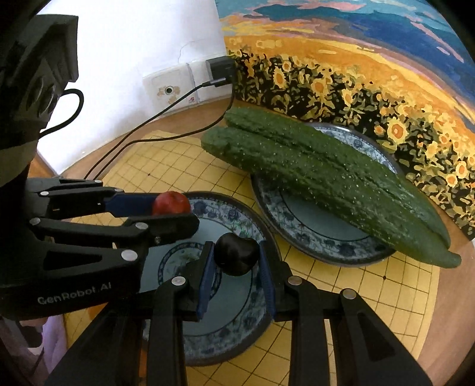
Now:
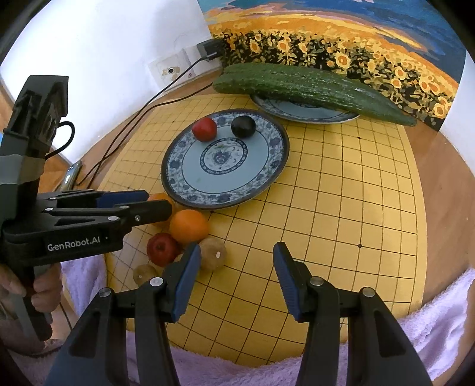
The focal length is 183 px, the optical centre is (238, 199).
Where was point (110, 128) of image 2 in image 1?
[95, 145]
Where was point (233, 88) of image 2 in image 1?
[225, 158]
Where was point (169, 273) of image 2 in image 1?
on the gripper
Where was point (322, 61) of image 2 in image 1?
[369, 124]
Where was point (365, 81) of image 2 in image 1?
[416, 166]
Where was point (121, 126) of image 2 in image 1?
[105, 147]
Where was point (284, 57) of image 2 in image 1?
[317, 103]
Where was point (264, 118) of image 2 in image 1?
[259, 227]
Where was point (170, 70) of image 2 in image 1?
[167, 90]
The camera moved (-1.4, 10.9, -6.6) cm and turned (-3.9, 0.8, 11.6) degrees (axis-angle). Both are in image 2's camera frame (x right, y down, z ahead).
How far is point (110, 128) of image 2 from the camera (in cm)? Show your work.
Match in image 1: (95, 145)
Lens distortion: too large to triangulate
Estimated depth ≈ 35.7 cm
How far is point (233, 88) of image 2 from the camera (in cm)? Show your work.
Match in image 1: (225, 158)
Lens distortion: too large to triangulate
Estimated depth ≈ 21.7 cm
